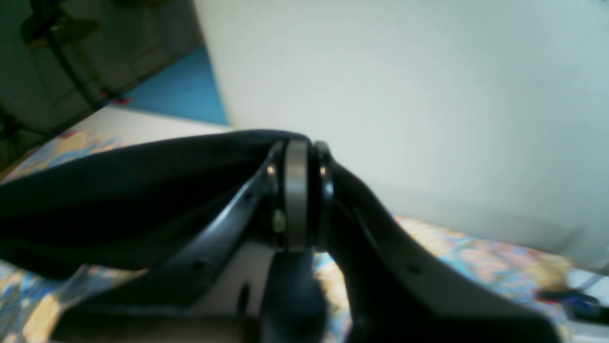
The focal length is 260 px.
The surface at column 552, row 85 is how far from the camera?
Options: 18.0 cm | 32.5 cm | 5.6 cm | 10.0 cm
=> 32.5 cm
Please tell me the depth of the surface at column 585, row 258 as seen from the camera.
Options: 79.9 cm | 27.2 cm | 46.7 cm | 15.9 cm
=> 46.7 cm
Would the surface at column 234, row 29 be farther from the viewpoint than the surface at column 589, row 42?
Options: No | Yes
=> Yes
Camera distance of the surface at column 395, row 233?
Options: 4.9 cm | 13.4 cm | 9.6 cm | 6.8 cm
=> 6.8 cm
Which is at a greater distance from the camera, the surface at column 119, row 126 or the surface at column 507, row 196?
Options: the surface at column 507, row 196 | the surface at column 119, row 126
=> the surface at column 119, row 126
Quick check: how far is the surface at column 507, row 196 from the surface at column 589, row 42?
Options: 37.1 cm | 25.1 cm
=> 25.1 cm
